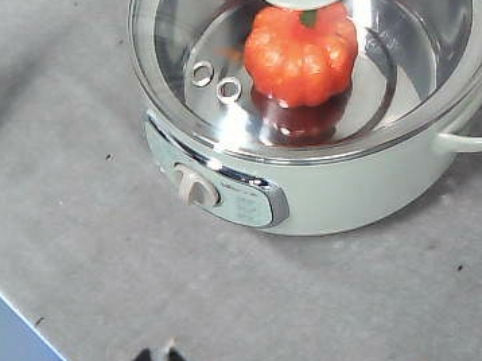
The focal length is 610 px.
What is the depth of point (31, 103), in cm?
58.6
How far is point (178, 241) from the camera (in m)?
0.505
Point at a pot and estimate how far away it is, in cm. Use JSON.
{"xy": [431, 3], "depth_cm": 43.3}
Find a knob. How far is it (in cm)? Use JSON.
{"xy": [197, 189], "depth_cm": 41.6}
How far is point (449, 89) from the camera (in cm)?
35.9
